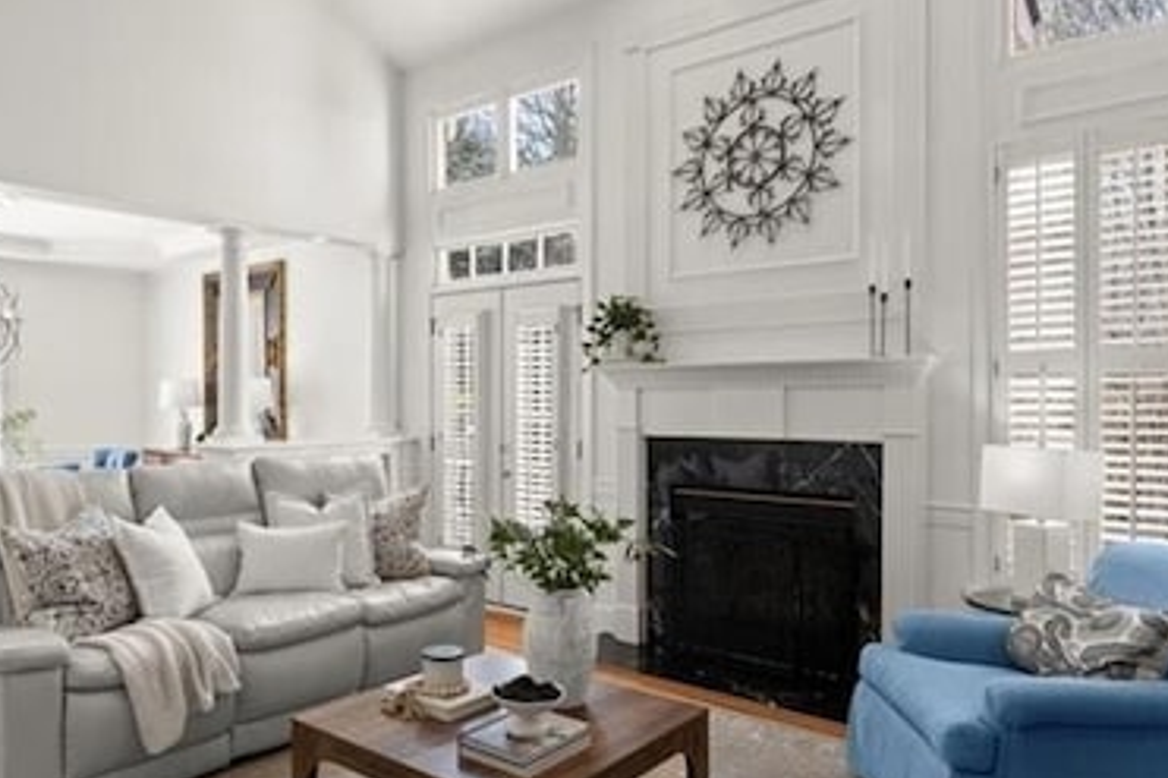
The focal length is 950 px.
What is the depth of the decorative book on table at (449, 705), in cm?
287.5
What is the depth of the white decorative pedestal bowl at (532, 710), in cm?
256.1
